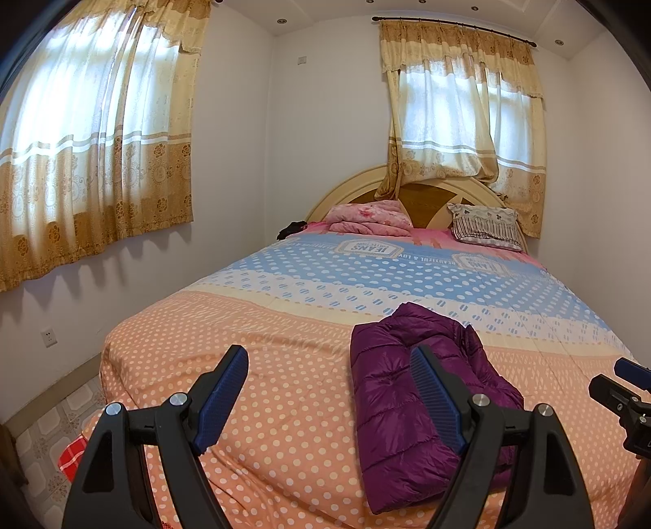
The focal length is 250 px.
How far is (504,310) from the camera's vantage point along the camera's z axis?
2.081 feet

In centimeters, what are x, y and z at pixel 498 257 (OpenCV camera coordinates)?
(100.1, -12.3, 122.4)

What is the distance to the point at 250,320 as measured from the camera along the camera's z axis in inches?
22.88

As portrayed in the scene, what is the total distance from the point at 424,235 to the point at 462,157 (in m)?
0.750

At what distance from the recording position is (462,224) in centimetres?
159.0

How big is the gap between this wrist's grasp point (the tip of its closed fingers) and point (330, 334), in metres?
0.422

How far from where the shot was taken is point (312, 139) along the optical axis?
2.052m

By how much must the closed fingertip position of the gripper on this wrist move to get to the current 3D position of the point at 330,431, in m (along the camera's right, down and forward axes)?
(0.005, 0.176, 0.172)

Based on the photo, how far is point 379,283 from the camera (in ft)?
2.673

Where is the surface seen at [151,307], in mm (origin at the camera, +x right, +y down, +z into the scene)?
(-525, 85, 615)

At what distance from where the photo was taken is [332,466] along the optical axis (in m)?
0.247

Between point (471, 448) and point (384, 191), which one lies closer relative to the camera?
point (471, 448)

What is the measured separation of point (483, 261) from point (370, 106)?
5.216 feet

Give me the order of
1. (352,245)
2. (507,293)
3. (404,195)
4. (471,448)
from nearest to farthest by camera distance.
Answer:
(471,448), (507,293), (352,245), (404,195)

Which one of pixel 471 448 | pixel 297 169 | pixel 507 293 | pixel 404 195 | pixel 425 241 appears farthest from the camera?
pixel 297 169

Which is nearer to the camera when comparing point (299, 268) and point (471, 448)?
point (471, 448)

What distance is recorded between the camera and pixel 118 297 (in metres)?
1.119

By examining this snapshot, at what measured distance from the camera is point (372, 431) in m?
0.268

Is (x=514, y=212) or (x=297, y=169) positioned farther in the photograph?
(x=297, y=169)

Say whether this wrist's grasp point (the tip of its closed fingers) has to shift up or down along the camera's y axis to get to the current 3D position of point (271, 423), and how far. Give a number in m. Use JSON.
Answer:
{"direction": "down", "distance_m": 0.170}

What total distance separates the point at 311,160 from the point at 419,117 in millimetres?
1033

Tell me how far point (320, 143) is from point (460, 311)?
6.482 ft

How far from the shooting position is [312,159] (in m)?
2.114

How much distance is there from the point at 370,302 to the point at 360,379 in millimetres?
354

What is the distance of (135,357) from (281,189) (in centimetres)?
218.5

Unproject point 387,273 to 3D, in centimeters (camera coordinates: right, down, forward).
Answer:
(22.2, -2.1, 90.8)

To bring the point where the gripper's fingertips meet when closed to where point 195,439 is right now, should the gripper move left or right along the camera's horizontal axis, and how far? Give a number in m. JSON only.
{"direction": "left", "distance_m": 0.041}
